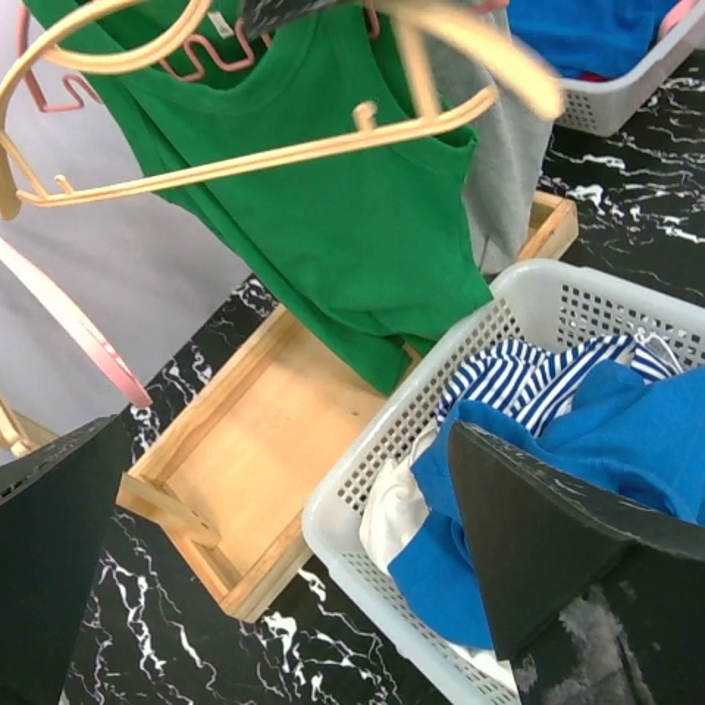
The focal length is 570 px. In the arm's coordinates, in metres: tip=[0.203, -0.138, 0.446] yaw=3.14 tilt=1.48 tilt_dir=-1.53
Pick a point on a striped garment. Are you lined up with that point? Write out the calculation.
Striped garment: at (522, 381)
Where the gripper would land if lowered vertically: (512, 652)
Gap right in the picture ≈ 0.060 m
Gap up in the picture ≈ 0.186 m
Picture right, in the arm's axes = (cos(yaw), sin(yaw)) = (cos(3.14), sin(3.14)) = (-1.000, 0.002)
Picture up, in the arm's axes = (-sin(yaw), cos(yaw)) = (-0.002, -1.000)
Move = gap right * picture right + gap up * picture up = 0.060 * (-1.000, 0.002) + 0.186 * (-0.002, -1.000) = (-0.060, -0.186) m
New position = tip + move = (0.203, -0.138) + (-0.060, -0.186) = (0.143, -0.324) m
Length of the move = sqrt((-0.060)^2 + (-0.186)^2) = 0.195 m
Lined up (within 0.02 m)? 0.195 >= 0.02, so no
